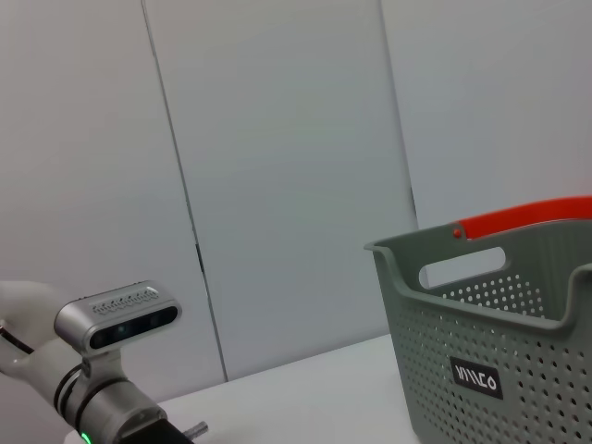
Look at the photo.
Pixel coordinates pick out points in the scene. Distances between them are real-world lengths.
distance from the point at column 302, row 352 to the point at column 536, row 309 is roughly 392 mm
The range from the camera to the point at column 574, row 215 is 614 mm.
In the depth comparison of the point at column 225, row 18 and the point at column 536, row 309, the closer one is the point at column 536, row 309.
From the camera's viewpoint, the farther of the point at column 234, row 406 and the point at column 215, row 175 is the point at column 215, row 175.
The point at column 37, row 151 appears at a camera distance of 803 mm.
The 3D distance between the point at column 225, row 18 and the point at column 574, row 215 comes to 573 mm.
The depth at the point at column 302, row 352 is 904 mm.
